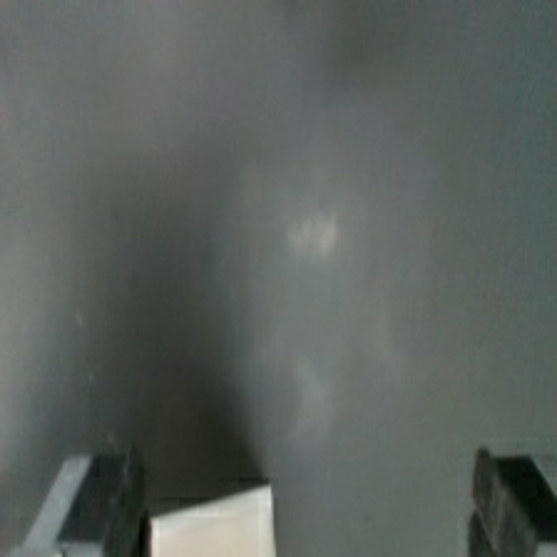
(1) Let me know the depth of the spot at <247, 93>.
a) 20.4cm b) 10.4cm
Solution: b
(2) Let me know the depth of the spot at <443, 257>.
a) 60.1cm b) 28.1cm c) 13.2cm
Solution: c
(3) Let me know the depth of the spot at <46, 177>.
a) 6.5cm b) 10.2cm
Solution: b
(4) Let me know the depth of the spot at <486, 376>.
a) 7.3cm b) 5.1cm c) 15.4cm d) 10.6cm
Solution: c
(5) Let me know the depth of the spot at <289, 438>.
a) 14.6cm b) 9.7cm
Solution: a
